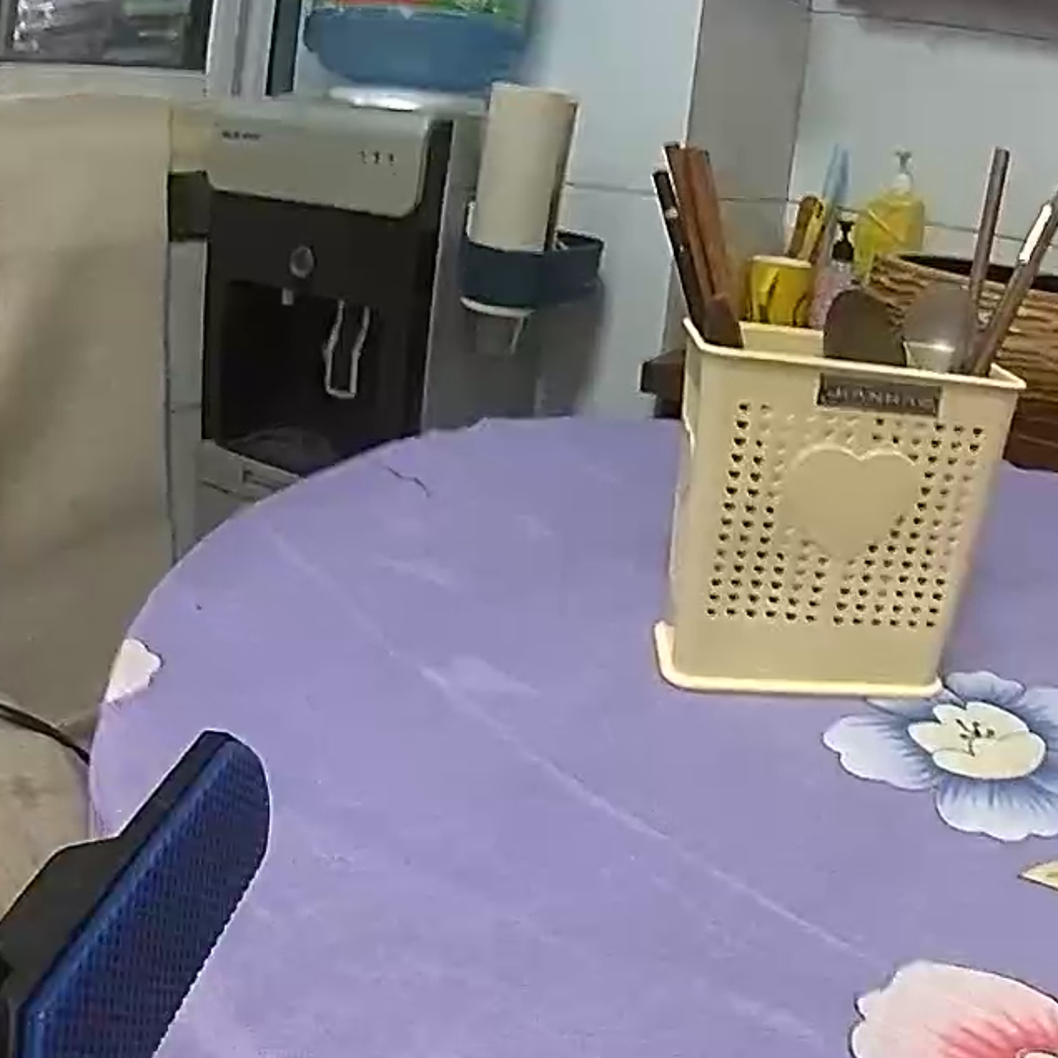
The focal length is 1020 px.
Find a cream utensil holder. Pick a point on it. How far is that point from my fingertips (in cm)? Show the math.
Where the fingertips would meet: pixel (677, 707), depth ≈ 13.1 cm
Cream utensil holder: pixel (832, 488), depth ≈ 42.5 cm
Forward = object depth - fingertip depth = 42.5 - 13.1 = 29.4 cm
Right of the fingertips ≈ 6.4 cm
Down from the fingertips ≈ -1.5 cm
Total distance = √(forward² + right² + down²) = √(29.4² + 6.4² + (-1.5)²) = 30.1 cm
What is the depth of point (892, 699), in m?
0.458
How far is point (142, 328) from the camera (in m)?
1.051
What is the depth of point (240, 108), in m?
1.035
